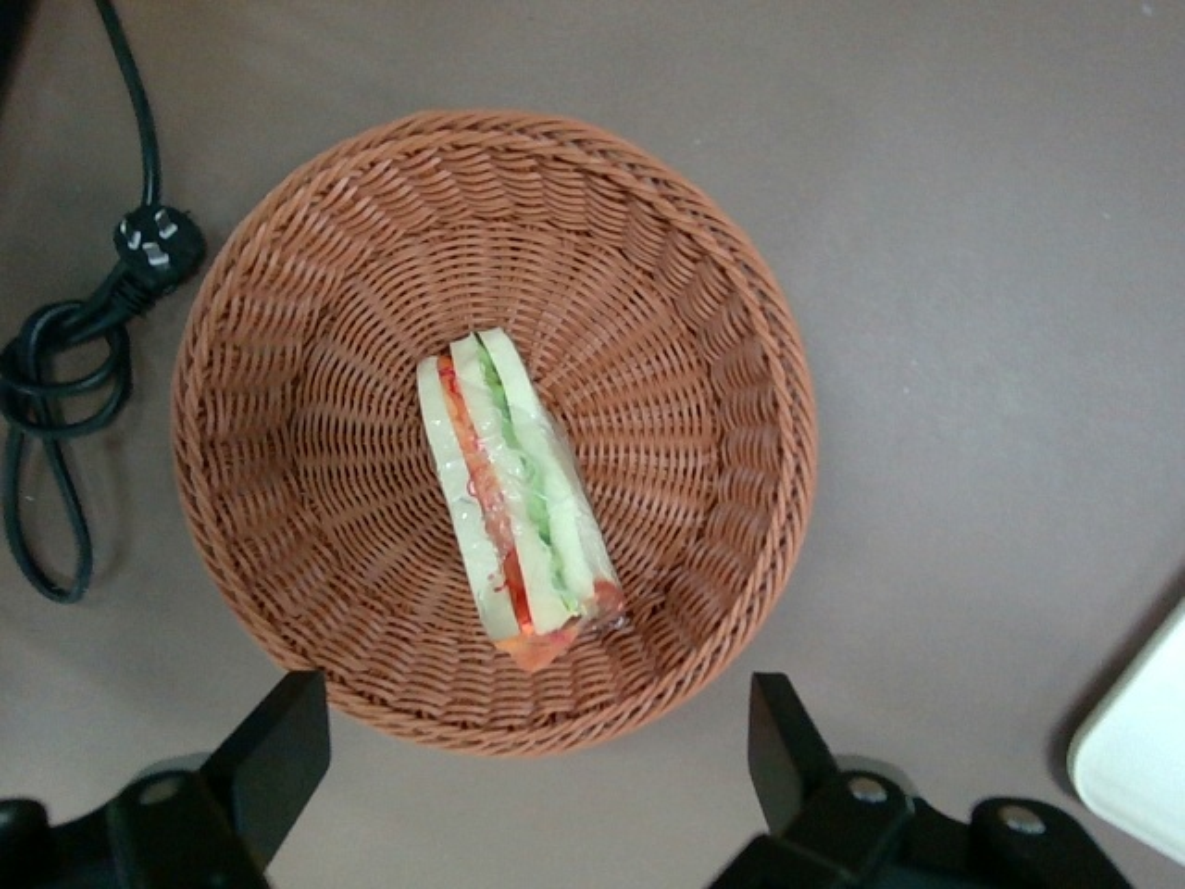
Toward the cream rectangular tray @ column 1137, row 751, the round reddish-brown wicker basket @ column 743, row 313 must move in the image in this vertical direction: down.
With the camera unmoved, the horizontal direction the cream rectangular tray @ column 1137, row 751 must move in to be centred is left.
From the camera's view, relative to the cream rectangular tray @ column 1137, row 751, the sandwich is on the left.
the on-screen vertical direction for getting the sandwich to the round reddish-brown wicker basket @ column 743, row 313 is up
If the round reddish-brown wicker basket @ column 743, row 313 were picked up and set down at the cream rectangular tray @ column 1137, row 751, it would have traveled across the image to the right.
